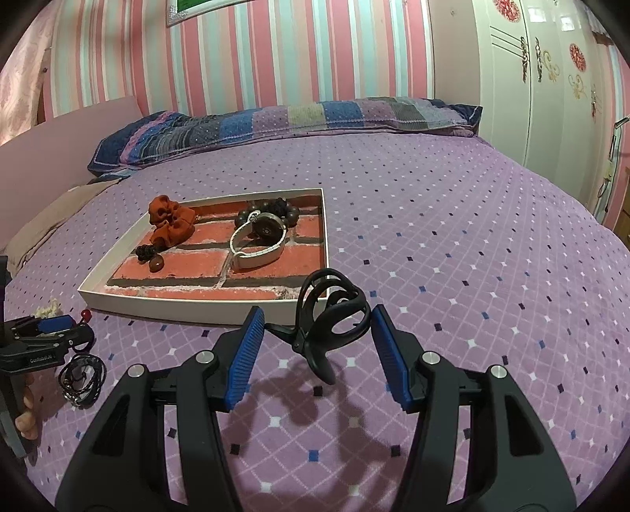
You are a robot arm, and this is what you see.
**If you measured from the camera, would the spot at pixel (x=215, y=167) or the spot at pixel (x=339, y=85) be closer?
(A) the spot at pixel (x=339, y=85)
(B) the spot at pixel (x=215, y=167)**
B

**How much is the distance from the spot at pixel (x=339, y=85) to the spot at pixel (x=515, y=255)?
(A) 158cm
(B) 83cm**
A

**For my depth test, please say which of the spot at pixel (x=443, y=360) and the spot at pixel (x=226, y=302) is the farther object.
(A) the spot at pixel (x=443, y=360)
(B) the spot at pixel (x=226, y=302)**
B

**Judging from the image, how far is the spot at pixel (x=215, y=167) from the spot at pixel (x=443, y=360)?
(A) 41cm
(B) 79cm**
B

